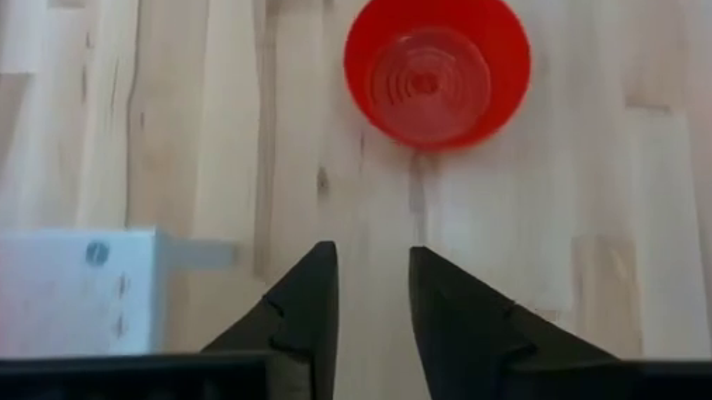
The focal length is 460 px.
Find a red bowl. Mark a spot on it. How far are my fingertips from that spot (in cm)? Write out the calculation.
Where the fingertips would meet: pixel (379, 264), depth ≈ 11.0 cm
Red bowl: pixel (437, 45), depth ≈ 33.3 cm
Ahead = object depth - fingertip depth = 33.3 - 11.0 = 22.3 cm
Right of the fingertips ≈ 6.4 cm
Down from the fingertips ≈ -12.2 cm
Distance = √(ahead² + right² + down²) = √(22.3² + 6.4² + (-12.2)²) = 26.2 cm
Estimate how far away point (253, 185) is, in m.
0.327
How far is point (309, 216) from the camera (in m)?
0.322
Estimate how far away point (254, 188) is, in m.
0.327
